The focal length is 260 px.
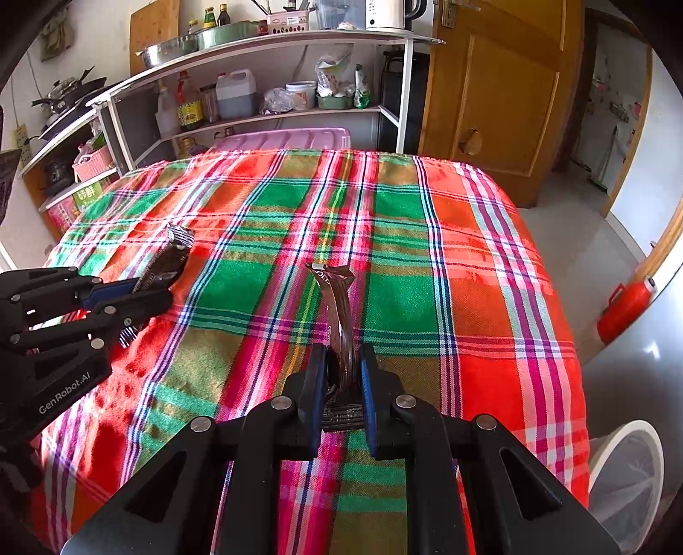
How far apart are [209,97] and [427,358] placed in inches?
47.40

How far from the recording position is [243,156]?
0.279 m

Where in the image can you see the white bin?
(628, 478)

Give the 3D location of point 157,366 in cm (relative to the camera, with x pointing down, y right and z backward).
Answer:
(4.7, -10.9, -12.4)

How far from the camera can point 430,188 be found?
23.9 centimetres

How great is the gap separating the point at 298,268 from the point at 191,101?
111.9cm

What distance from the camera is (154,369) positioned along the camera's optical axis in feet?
0.401

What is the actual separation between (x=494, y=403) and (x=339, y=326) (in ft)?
0.304

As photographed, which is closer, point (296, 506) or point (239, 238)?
point (296, 506)

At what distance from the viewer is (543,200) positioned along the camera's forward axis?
1.281 metres

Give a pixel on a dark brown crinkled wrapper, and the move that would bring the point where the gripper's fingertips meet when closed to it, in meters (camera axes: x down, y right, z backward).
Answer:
[339, 316], offset (-0.023, -0.002, 0.007)

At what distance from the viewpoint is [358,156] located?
0.908 ft

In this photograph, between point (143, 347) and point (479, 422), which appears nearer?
point (479, 422)

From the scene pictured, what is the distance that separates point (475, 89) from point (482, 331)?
1050mm

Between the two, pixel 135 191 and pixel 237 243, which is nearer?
pixel 237 243

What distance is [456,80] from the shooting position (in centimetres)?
67.1

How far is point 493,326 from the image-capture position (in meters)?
0.141

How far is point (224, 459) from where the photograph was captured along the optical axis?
0.061 m

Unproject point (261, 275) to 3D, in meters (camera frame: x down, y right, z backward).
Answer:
(-0.008, -0.052, -0.169)
